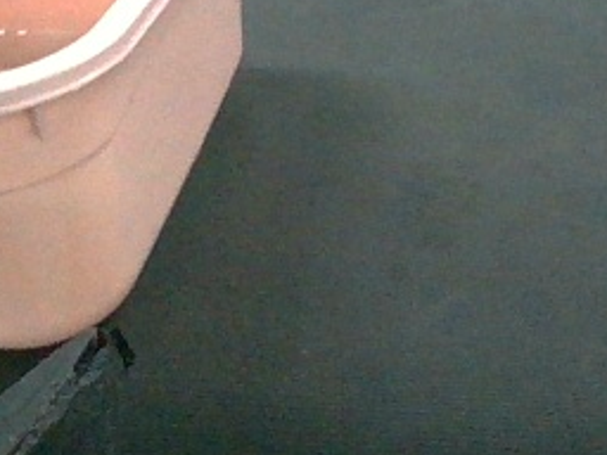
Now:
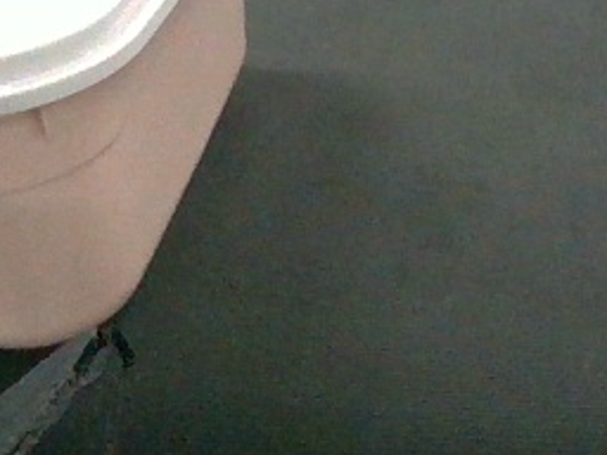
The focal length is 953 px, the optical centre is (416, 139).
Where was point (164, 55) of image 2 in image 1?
[160, 54]
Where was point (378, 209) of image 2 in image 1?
[375, 209]
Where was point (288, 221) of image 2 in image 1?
[284, 221]
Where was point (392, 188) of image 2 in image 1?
[389, 187]
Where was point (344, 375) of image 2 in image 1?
[341, 376]
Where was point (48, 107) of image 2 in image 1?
[42, 106]
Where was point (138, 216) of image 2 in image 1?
[134, 216]
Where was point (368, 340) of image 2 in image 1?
[365, 340]
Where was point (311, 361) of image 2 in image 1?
[308, 361]
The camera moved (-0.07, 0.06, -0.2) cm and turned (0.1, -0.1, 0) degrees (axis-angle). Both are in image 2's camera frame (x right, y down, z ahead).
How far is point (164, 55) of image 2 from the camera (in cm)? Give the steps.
Match in image 1: (160, 54)
Lens distortion: small
With the camera's turn undone = (160, 54) rotated by (-0.1, 0.1, 0) degrees = (162, 56)
Disparity in x = 162 - 164 = -2 px, too small to triangulate
Estimated depth ≈ 41.0 cm
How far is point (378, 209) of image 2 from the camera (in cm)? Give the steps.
Match in image 1: (375, 209)
Lens distortion: small
With the camera's turn undone = (375, 209) rotated by (-0.1, 0.1, 0) degrees = (377, 211)
Disparity in y = 211 - 209 = 2 px, too small to triangulate
Estimated depth ≈ 50.0 cm
